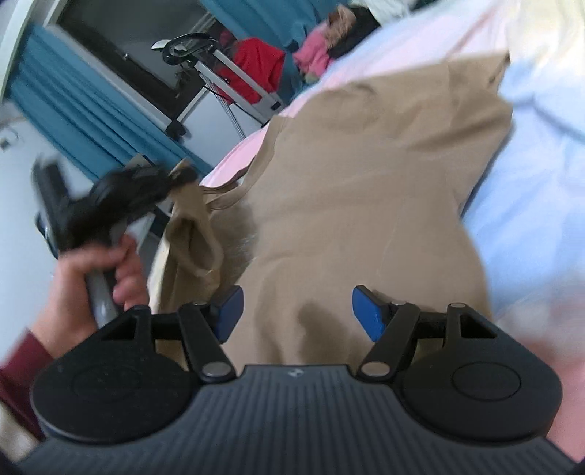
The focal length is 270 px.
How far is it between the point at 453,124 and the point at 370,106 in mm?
105

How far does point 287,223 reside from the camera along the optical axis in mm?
274

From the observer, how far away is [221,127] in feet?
5.20

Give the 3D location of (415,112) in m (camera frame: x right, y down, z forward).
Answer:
(0.111, -0.112, 0.225)

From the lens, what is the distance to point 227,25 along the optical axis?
1.09m

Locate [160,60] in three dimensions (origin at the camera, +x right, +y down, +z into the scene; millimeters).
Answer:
(-910, -1123, 1388)

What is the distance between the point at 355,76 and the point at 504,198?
0.973ft

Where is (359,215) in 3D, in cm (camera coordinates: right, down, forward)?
(4.9, -1.2, 21.5)

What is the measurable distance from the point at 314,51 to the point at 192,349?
1.31 metres

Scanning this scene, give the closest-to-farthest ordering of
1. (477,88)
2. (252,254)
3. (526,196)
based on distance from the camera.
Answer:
(526,196)
(477,88)
(252,254)

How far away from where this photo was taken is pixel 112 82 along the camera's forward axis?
4.169ft

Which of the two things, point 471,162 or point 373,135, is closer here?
point 471,162

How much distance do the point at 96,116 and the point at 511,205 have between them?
2048mm

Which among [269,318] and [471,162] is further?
[269,318]

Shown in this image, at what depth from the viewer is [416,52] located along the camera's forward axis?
0.28m

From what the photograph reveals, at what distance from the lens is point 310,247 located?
0.23m

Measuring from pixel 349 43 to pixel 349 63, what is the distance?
2.252ft

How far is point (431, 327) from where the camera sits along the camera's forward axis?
7.9cm

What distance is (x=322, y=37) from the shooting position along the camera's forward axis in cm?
103.5

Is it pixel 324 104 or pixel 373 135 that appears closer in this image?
pixel 373 135

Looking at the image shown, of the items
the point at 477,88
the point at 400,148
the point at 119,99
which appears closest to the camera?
the point at 477,88

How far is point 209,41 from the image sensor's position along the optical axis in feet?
3.10

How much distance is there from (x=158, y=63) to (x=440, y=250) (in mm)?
1954
